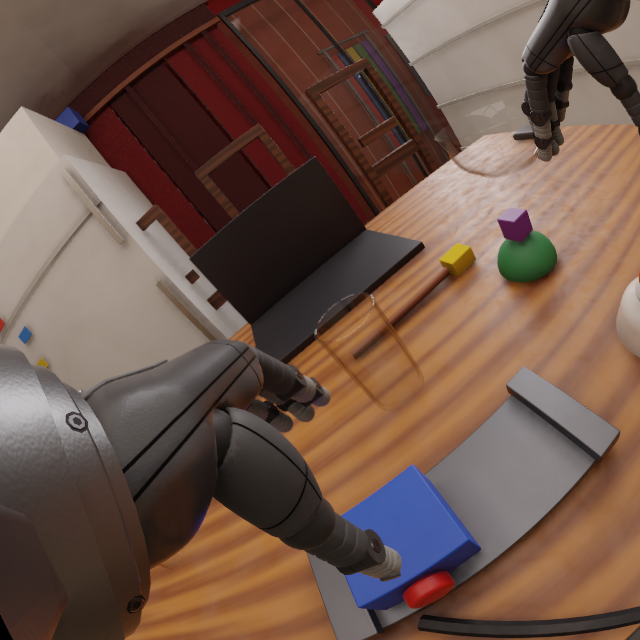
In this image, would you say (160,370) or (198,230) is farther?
(198,230)

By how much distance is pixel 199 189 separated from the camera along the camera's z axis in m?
2.130

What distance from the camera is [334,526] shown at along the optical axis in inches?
3.19

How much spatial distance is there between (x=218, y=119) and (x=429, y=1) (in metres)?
1.665

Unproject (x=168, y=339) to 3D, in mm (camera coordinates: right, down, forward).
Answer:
(-746, 96, 1462)

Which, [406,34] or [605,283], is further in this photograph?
[406,34]

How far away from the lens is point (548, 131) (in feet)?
0.529

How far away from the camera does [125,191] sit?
1.610 m

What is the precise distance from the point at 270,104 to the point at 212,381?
253.9 centimetres

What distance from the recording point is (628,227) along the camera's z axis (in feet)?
1.021

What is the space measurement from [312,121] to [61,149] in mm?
1785

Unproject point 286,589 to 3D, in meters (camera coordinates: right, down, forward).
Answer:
(-0.038, 0.308, 0.275)

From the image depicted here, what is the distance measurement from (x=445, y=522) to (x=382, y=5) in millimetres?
2553

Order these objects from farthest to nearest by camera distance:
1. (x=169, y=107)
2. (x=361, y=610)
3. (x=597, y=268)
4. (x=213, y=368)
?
1. (x=169, y=107)
2. (x=597, y=268)
3. (x=361, y=610)
4. (x=213, y=368)

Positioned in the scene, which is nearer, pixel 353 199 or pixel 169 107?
pixel 169 107

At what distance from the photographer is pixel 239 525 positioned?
0.393 metres

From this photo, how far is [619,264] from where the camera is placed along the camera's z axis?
29.4 cm

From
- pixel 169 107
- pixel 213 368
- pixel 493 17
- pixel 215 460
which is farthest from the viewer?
pixel 169 107

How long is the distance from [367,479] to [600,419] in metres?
0.258

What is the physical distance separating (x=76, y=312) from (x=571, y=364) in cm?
178.6

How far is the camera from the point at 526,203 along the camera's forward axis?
0.528 metres

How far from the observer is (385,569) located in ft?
0.295

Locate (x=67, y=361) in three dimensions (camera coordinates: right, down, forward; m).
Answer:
(-1.339, 0.220, 1.328)
